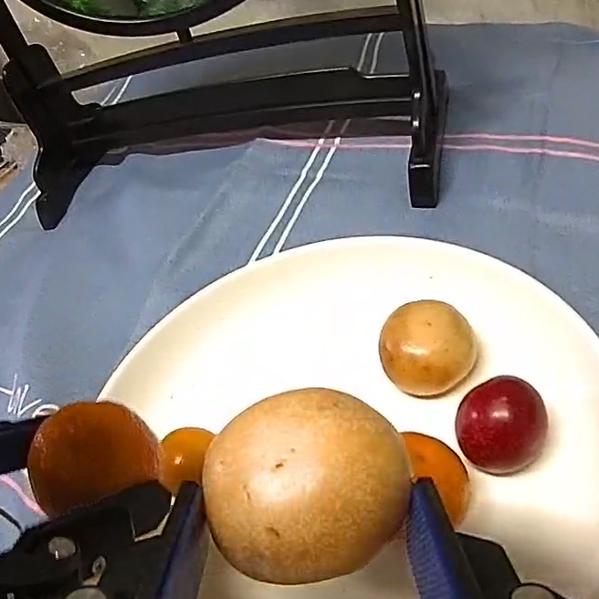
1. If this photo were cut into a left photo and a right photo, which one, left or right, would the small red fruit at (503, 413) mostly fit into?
Right
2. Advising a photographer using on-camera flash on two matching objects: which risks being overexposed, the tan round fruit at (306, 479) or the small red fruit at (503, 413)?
The tan round fruit
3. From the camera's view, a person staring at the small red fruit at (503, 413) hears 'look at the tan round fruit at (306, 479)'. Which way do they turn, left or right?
Left
